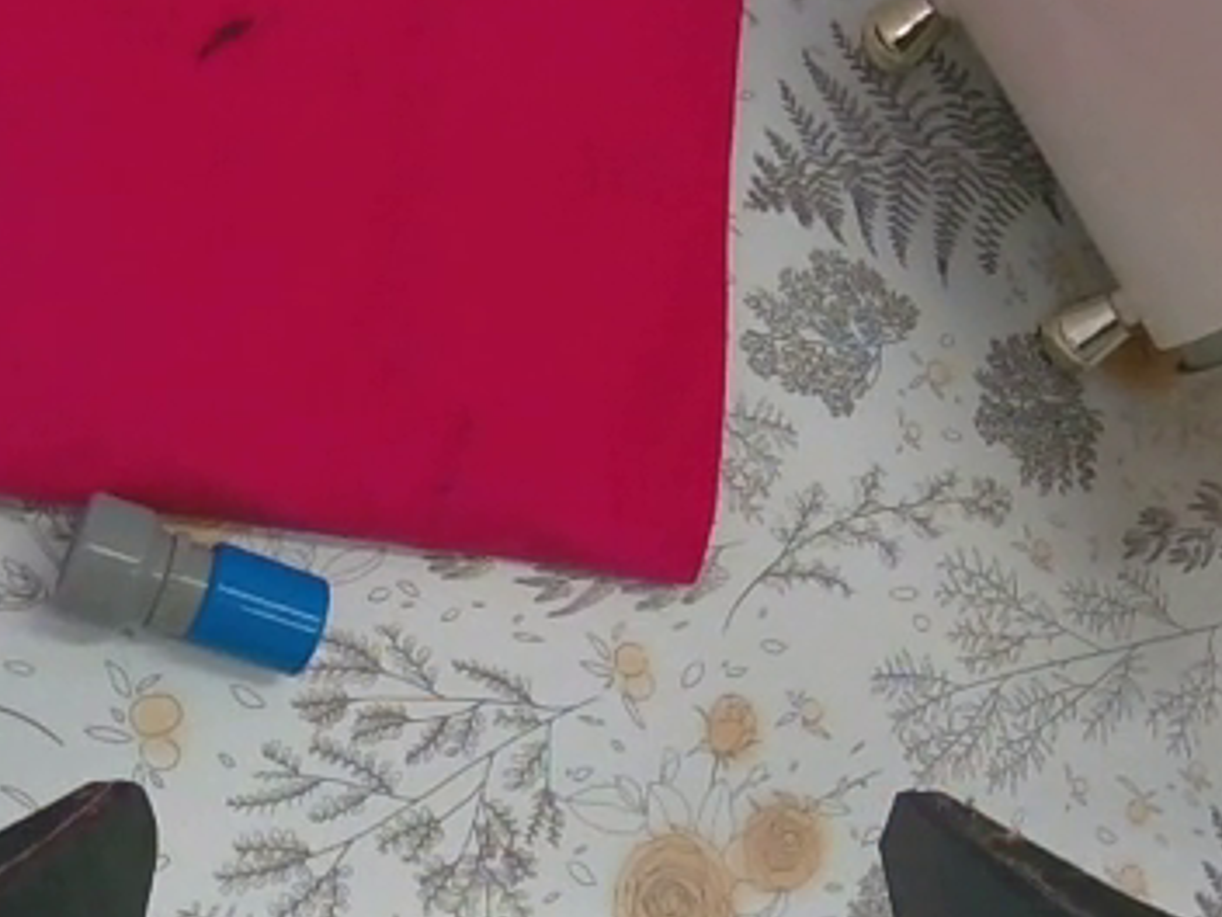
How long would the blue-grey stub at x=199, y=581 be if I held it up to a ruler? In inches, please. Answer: 2.6
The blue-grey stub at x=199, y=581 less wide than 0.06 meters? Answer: Yes
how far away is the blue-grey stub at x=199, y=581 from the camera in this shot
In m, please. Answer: 0.337
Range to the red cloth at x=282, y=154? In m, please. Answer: 0.373
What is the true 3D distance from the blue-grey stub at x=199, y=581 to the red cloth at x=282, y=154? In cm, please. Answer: 12.5
